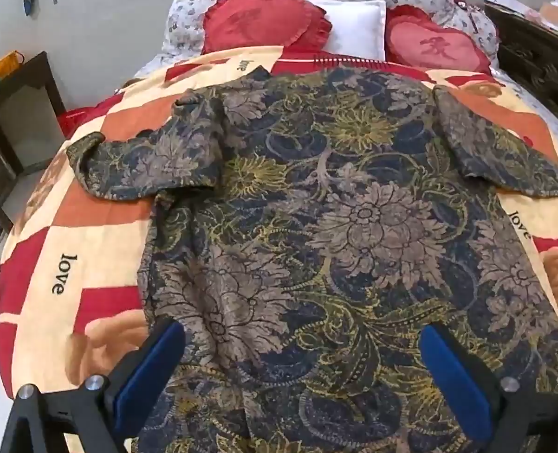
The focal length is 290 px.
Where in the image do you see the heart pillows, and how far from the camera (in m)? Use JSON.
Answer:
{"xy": [267, 24], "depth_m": 0.681}

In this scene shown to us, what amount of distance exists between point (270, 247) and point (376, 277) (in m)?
0.104

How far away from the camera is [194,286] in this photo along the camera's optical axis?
240 mm

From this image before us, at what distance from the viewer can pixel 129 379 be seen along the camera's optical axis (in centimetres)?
6.9

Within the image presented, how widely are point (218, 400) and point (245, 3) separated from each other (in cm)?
99.9

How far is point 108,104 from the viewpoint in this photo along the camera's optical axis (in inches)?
19.11

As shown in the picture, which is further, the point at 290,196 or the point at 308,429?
the point at 290,196

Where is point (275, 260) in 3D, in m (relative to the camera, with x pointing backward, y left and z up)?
(-0.264, 0.003, -0.031)

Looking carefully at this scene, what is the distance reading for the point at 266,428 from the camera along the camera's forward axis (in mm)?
165

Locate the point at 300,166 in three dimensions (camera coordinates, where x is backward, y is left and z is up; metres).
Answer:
(-0.341, -0.026, 0.074)

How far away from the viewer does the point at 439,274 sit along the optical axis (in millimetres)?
233

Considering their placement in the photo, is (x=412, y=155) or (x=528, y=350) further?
(x=412, y=155)

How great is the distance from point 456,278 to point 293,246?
162 millimetres

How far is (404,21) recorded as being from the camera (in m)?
0.750

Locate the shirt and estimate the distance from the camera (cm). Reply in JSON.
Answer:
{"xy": [336, 221], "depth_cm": 28.5}

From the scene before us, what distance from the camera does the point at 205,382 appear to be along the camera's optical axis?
18.9cm

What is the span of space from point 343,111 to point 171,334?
367 mm

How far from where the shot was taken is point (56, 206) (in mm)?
325

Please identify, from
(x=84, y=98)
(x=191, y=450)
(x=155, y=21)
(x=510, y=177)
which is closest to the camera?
(x=191, y=450)
